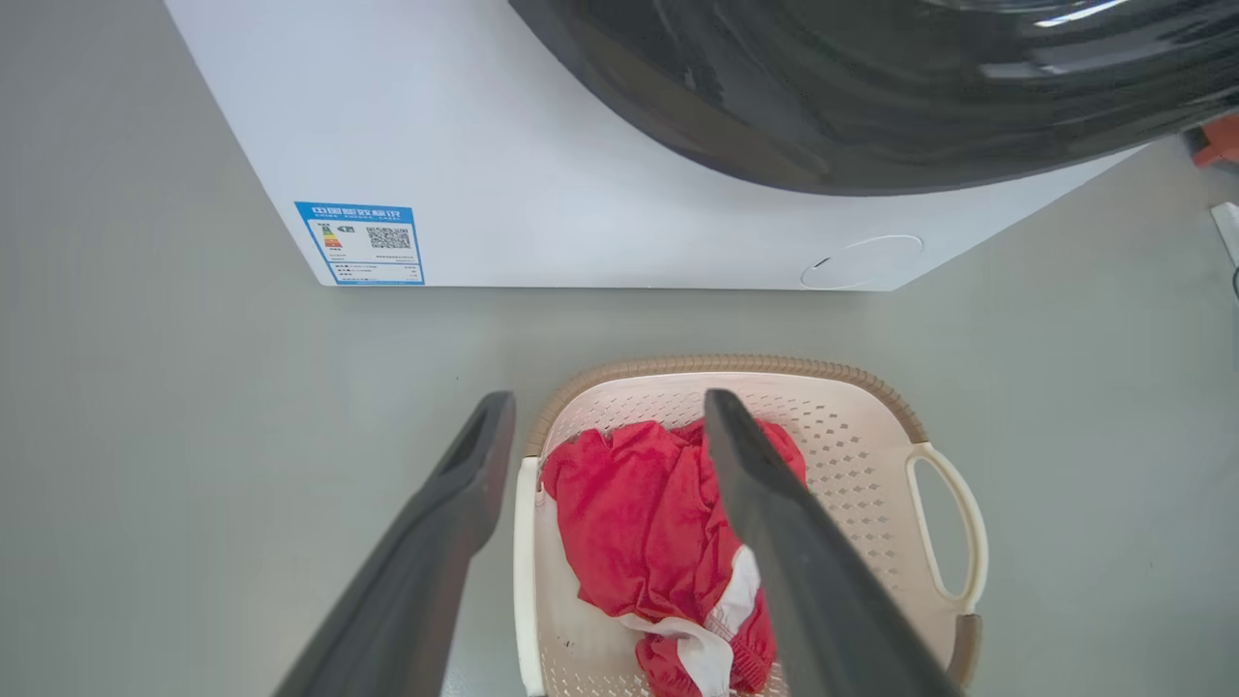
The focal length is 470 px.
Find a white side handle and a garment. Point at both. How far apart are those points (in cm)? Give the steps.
White side handle: pixel (922, 451), depth ≈ 33.6 cm
Garment: pixel (664, 564), depth ≈ 34.3 cm
Difference across the image ≈ 20.5 cm
Depth difference = 34.3 - 33.6 = 0.7 cm
Straight-line distance = √(difference across the image² + depth difference²) = √(20.5² + 0.7²) = 20.5 cm
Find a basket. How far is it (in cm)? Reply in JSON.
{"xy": [854, 427], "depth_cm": 37.4}
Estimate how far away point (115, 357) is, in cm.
34.7
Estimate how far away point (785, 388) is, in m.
0.36
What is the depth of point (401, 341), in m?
0.41
